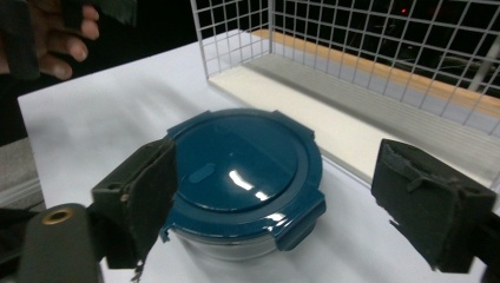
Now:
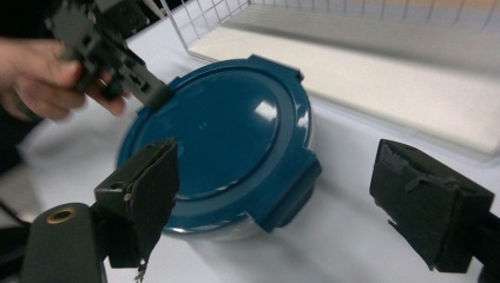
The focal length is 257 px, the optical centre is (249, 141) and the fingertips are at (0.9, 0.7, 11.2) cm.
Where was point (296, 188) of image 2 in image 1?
[307, 218]
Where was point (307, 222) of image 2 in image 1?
[300, 256]
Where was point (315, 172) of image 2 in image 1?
[321, 210]
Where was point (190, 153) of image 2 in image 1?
[218, 173]
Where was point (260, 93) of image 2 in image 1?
[281, 141]
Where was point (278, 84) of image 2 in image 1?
[297, 138]
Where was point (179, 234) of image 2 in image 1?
[194, 235]
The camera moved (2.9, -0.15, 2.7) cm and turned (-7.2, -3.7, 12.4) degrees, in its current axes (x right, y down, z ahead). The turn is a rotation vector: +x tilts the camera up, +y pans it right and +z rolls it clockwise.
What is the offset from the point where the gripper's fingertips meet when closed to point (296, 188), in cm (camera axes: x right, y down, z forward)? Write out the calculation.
Same point in image 1: (307, 218)
Lens distortion: small
Corrected for the turn = (307, 218) rotated by (7.2, 3.7, -12.4) degrees = (335, 169)
Parallax in x = 335 - 296 = 39 px
Pixels from centre = 335 - 249 = 86 px
Depth = (focal length · move right - pixels from centre · move ahead) / parallax = (257 · 2.9 - 86 · 2.7) / 39 = (745.3 - 232.2) / 39 = 513.1 / 39 = 13.2 cm
Right of the camera = (x - centre x) · depth / focal length = (296 - 249) · 13.2 / 257 = 2.4 cm
Down from the camera = (y - centre y) · depth / focal length = (188 - 141) · 13.2 / 257 = 2.4 cm
Offset = (right, down, depth) - fingertips = (2.4, 2.4, 13.2) - (0.9, 0.7, 11.2) = (1.5, 1.7, 2.0) cm
Is that point where the fingertips would close? no
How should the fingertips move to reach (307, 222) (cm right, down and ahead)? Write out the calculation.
Same point in image 1: (300, 256)
Lens distortion: small
Corrected for the turn = (300, 256) rotated by (7.2, 3.7, -12.4) degrees = (334, 206)
Parallax in x = 334 - 307 = 27 px
Pixels from centre = 334 - 249 = 85 px
Depth = (focal length · move right - pixels from centre · move ahead) / parallax = (257 · 2.9 - 85 · 2.7) / 27 = (745.3 - 229.5) / 27 = 515.8 / 27 = 19.1 cm
Right of the camera = (x - centre x) · depth / focal length = (307 - 249) · 19.1 / 257 = 4.3 cm
Down from the camera = (y - centre y) · depth / focal length = (222 - 141) · 19.1 / 257 = 6.0 cm
Offset = (right, down, depth) - fingertips = (4.3, 6.0, 19.1) - (0.9, 0.7, 11.2) = (3.4, 5.3, 7.9) cm
Is that point where the fingertips would close? no
